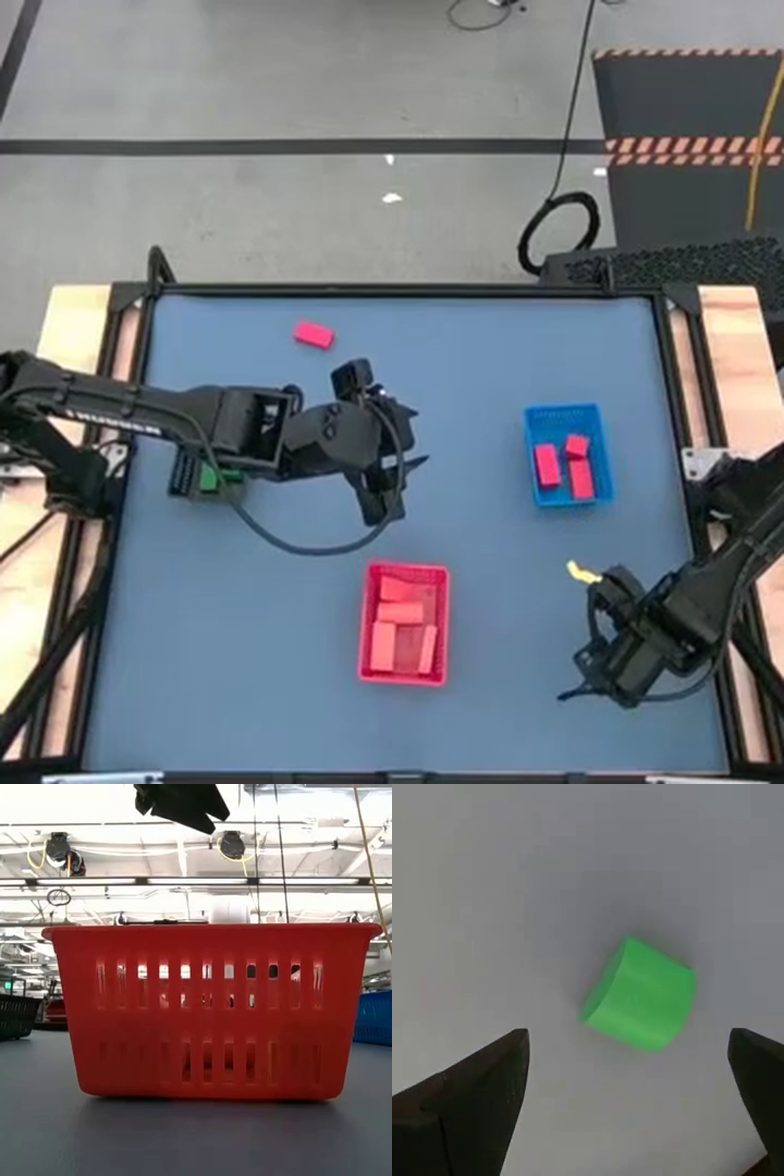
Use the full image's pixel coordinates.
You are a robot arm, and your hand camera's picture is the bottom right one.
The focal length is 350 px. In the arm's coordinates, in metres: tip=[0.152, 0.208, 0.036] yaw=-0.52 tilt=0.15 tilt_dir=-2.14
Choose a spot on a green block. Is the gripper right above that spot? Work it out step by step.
Green block: pixel (639, 994)
Where the gripper would land: (624, 1007)
Offset right in the picture ≈ 0.005 m
Offset up in the picture ≈ 0.003 m
Picture right, in the arm's axes = (cos(yaw), sin(yaw)) = (cos(-0.52), sin(-0.52)) = (0.868, -0.497)
Picture up, in the arm's axes = (-sin(yaw), cos(yaw)) = (0.497, 0.868)
Move = offset right × picture right + offset up × picture up = 0.005 × (0.868, -0.497) + 0.003 × (0.497, 0.868) = (0.006, 0.000) m
Target = tip + move = (0.152, 0.208) + (0.006, 0.000) = (0.158, 0.208) m
Distance to move = √(0.006² + 0.000²) = 0.006 m
Lined up (within 0.02 m)? 0.006 < 0.02, so yes
